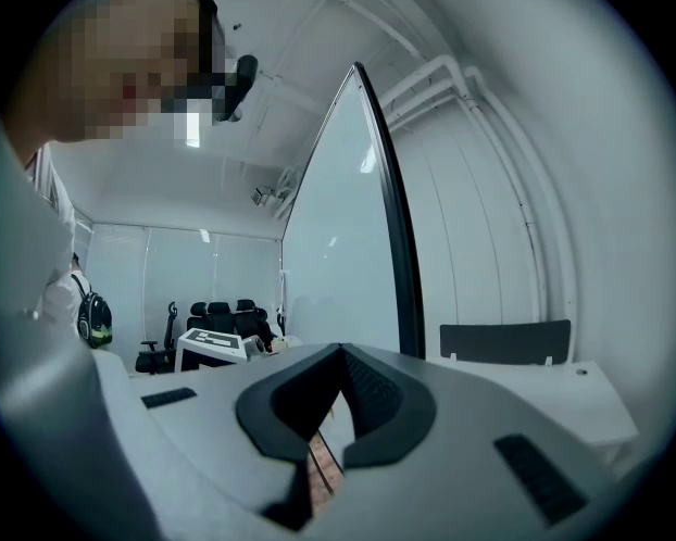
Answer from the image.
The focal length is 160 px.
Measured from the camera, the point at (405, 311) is 12.8 centimeters away.
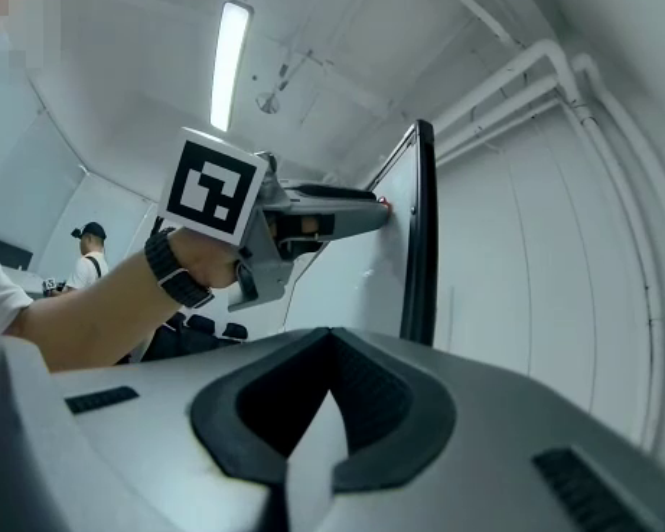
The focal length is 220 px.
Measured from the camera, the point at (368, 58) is 141.0 centimeters away.
